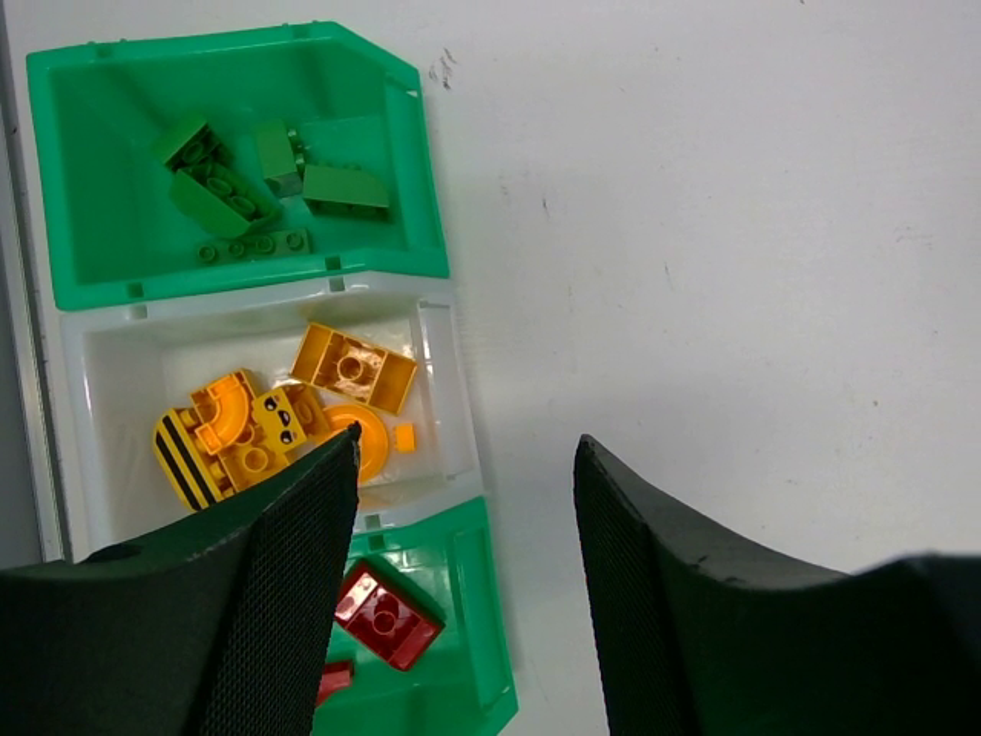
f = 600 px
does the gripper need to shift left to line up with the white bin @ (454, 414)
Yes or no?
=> Yes.
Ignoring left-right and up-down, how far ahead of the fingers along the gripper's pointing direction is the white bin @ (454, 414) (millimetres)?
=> 105 mm.
